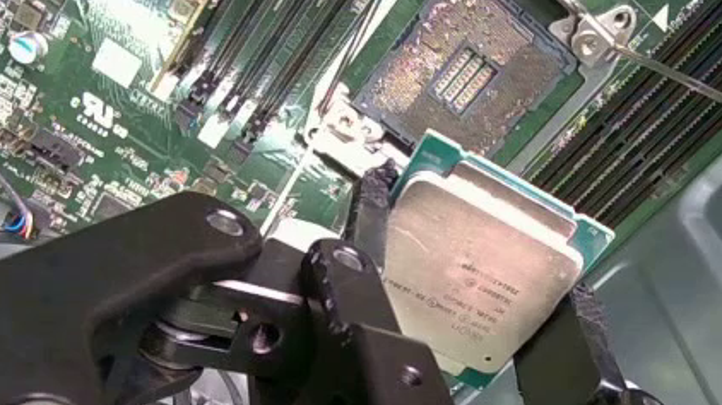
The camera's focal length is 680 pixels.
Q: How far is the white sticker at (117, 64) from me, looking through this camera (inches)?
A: 8.9 in.
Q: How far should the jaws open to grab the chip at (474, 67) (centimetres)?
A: 5.7 cm.
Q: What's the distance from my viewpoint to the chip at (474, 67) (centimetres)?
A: 22.6 cm.
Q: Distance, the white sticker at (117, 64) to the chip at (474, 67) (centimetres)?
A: 12.0 cm.
